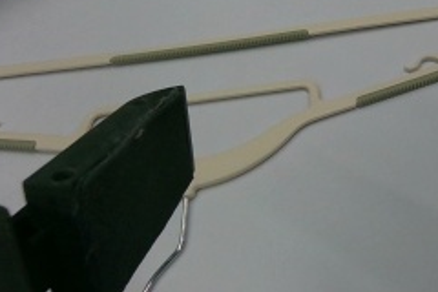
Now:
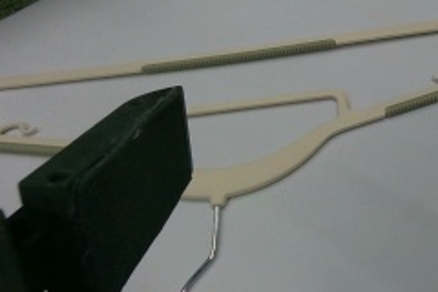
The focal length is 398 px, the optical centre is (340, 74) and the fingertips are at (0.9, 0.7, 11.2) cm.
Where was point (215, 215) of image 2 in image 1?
[183, 207]
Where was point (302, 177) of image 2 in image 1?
[273, 168]
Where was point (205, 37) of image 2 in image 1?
[177, 27]
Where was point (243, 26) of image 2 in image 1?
[216, 16]
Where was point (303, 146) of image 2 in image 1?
[274, 137]
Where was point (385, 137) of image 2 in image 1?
[359, 127]
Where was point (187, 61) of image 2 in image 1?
[158, 52]
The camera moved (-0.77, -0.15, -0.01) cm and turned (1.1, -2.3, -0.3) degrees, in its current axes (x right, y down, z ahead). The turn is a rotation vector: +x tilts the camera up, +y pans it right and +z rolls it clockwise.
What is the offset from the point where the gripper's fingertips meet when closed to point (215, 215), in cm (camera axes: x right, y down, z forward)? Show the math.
Match in image 1: (183, 207)
Lens distortion: small
Corrected for the turn = (183, 207) rotated by (-1.1, 2.3, 0.3) degrees = (200, 213)
Shift in x = 200 − 215 = -15 px
Pixels from centre = 200 − 340 = -140 px
Depth = (focal length × move right − pixels from centre × move ahead) ÷ shift = (398 × (-0.77) − (-140) × (-0.01)) ÷ (-15) = (-306.46 − 1.4) ÷ (-15) = -307.86 ÷ (-15) = 20.5 cm
Right of the camera = (x − centre x) × depth ÷ focal length = (215 − 340) × 20.5 ÷ 398 = -6.4 cm
Down from the camera = (y − centre y) × depth ÷ focal length = (215 − 74) × 20.5 ÷ 398 = 7.3 cm
From the fingertips = (right, down, depth) − fingertips = (-6.4, 7.3, 20.5) − (0.9, 0.7, 11.2) = (-7.3, 6.6, 9.3) cm
Between the fingers? no
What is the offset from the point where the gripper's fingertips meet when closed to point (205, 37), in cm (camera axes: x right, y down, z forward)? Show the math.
Match in image 1: (177, 27)
Lens distortion: small
Corrected for the turn = (177, 27) rotated by (-1.1, 2.3, 0.3) degrees = (196, 35)
Shift in x = 196 − 205 = -9 px, too small to triangulate
Depth ≈ 32.5 cm
Right of the camera = (x − centre x) × depth ÷ focal length = (205 − 340) × 32.5 ÷ 398 = -11.0 cm
Down from the camera = (y − centre y) × depth ÷ focal length = (37 − 74) × 32.5 ÷ 398 = -3.0 cm
From the fingertips = (right, down, depth) − fingertips = (-11.0, -3.0, 32.5) − (0.9, 0.7, 11.2) = (-11.9, -3.7, 21.3) cm
Between the fingers? no
